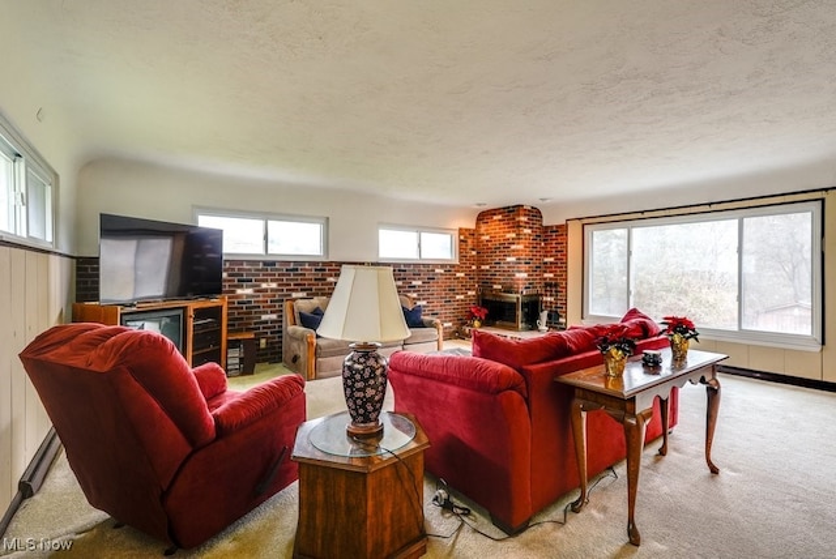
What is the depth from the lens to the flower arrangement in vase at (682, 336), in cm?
239.1
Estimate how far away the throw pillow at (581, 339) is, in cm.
222.7
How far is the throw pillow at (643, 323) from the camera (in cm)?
276.8
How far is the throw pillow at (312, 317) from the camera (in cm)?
474.8
